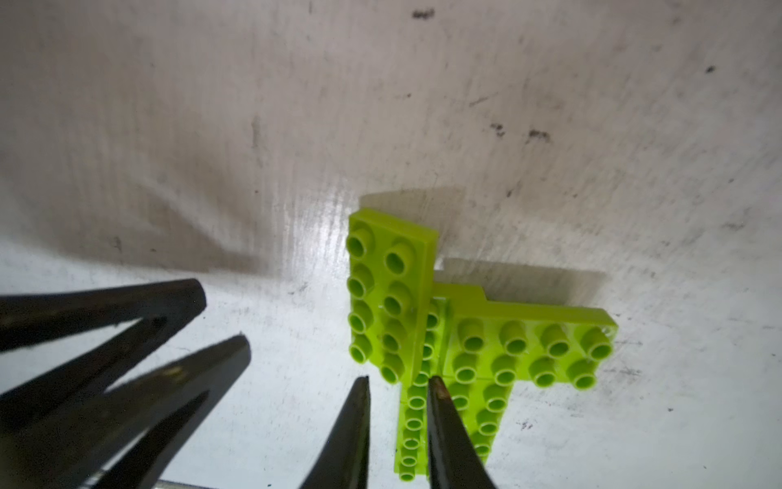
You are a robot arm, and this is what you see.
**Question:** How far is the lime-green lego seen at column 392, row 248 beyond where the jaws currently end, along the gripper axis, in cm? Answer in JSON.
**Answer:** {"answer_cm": 1.5}

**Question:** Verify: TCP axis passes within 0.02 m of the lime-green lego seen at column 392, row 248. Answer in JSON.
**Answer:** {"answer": false}

